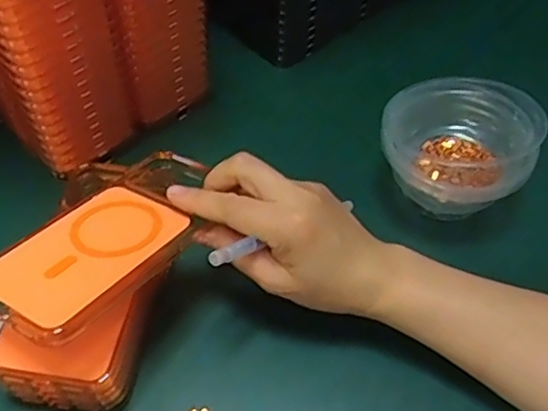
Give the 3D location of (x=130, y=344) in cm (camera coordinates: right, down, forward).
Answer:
(-9.1, 8.9, 39.9)

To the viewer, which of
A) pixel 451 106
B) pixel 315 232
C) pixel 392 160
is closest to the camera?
pixel 315 232

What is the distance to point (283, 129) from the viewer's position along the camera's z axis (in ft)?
2.15

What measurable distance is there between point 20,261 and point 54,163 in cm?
15.7

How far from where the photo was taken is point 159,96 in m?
0.52

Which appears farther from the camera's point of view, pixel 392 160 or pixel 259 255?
pixel 392 160

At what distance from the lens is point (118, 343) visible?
0.39 m

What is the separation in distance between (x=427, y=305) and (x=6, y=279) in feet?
0.81

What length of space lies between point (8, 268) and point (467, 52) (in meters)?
0.51

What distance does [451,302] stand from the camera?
15.27 inches

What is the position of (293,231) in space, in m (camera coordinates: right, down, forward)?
(0.012, 0.016, 0.365)

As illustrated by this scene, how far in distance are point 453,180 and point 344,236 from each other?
14.5cm

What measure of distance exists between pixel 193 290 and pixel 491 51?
1.260ft

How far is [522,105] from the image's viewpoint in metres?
0.48

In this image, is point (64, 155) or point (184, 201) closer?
point (184, 201)

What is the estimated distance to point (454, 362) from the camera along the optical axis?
1.300 feet

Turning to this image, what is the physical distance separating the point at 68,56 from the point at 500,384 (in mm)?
353

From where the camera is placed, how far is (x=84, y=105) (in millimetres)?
464

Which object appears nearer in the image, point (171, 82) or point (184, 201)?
point (184, 201)

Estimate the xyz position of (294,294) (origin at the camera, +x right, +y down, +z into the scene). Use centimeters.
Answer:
(1.3, 5.6, 38.7)

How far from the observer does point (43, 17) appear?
391 millimetres

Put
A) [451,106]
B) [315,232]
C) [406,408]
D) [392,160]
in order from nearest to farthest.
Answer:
[315,232] < [406,408] < [392,160] < [451,106]

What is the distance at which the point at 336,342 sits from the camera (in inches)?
17.04
